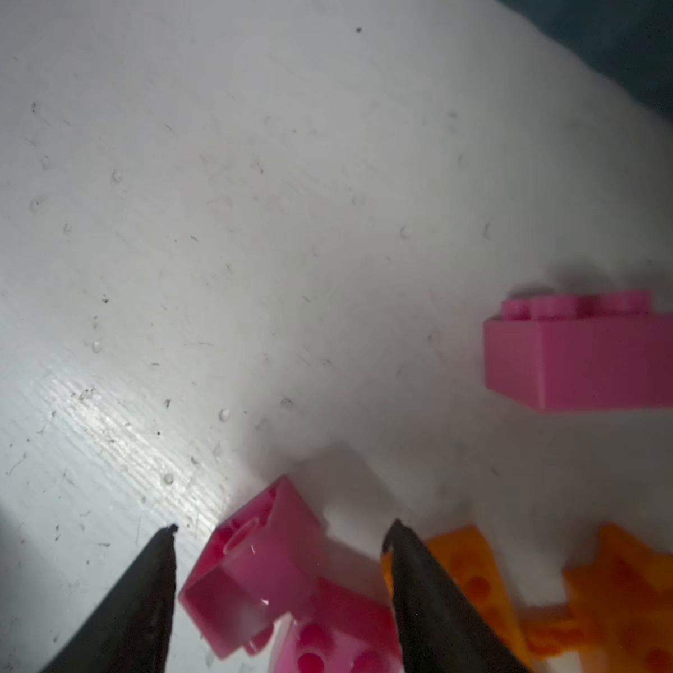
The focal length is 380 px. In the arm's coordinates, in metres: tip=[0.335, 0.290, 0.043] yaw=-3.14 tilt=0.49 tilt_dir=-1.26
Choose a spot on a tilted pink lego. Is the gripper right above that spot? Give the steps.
Tilted pink lego: pixel (249, 571)
Going straight down, the gripper lands at: (281, 545)
Gap right in the picture ~ -0.008 m
Gap up in the picture ~ -0.006 m
Picture right, in the arm's axes = (cos(yaw), sin(yaw)) = (cos(-3.14), sin(-3.14)) = (-1.000, -0.002)
Picture up, in the arm's axes = (-sin(yaw), cos(yaw)) = (0.002, -1.000)
Move = gap right * picture right + gap up * picture up = -0.008 * (-1.000, -0.002) + (-0.006) * (0.002, -1.000) = (0.008, 0.006) m
New position = tip + move = (0.335, 0.290) + (0.008, 0.006) = (0.343, 0.296) m
Length of the move = sqrt(0.008**2 + 0.006**2) = 0.010 m
Lined up (within 0.02 m)? 0.010 < 0.02, so yes
